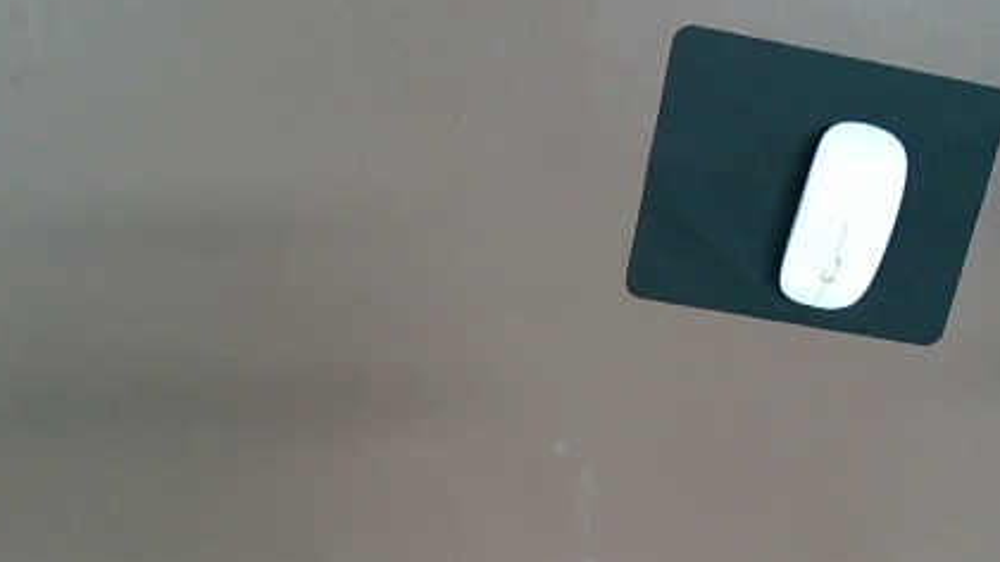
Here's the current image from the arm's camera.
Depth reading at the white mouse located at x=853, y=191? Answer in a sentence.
The estimated depth of the white mouse located at x=853, y=191 from the camera is 54 centimetres.
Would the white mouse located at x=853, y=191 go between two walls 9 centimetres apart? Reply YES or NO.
YES.
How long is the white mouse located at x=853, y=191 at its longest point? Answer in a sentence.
The span of the white mouse located at x=853, y=191 along its longest direction is 11 centimetres.
